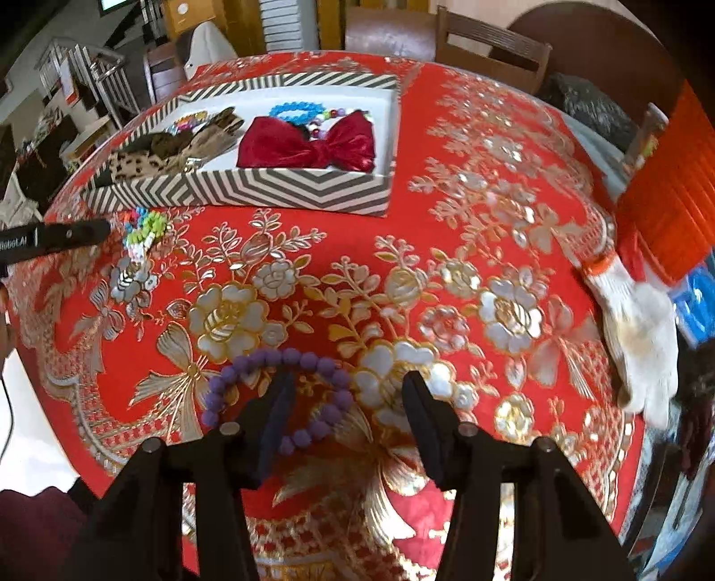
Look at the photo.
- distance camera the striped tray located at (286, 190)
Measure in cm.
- about 16.4 centimetres
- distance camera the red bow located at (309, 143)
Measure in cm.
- about 18.1 centimetres
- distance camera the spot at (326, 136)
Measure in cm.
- about 19.0 centimetres
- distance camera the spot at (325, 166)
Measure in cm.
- about 18.5 centimetres
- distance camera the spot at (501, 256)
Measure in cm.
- about 16.4 centimetres
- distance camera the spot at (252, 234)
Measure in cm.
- about 17.5 centimetres
